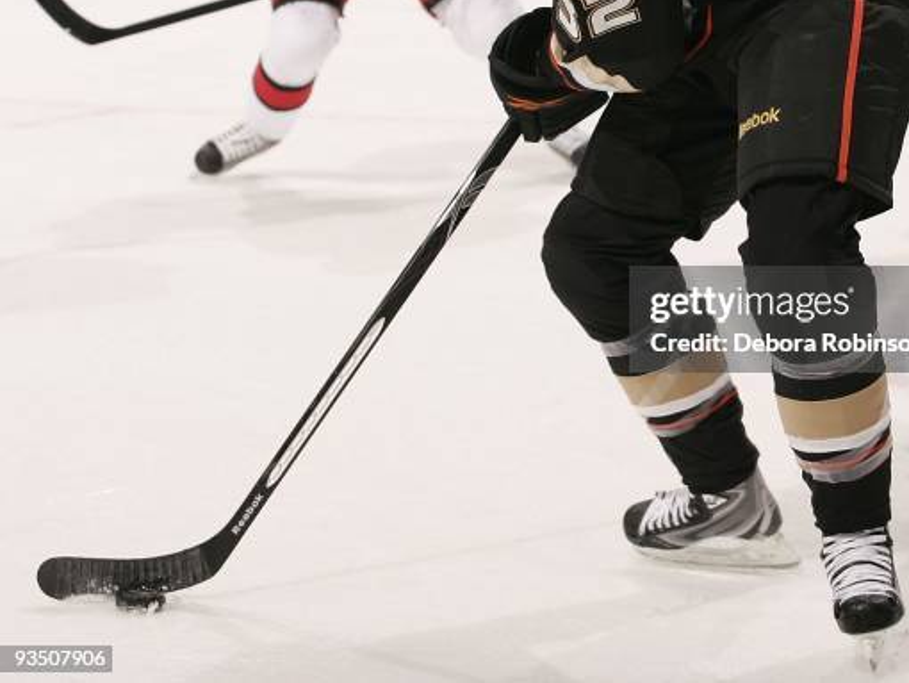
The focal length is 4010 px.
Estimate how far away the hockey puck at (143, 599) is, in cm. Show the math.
Edge pixels: (115, 599), (166, 599)
True size ≈ 5.1 cm
Apparent size = 166 - 115 = 51 px
Depth = focal length × true size / apparent size = 4010 × 5.1 / 51 = 401.0 cm
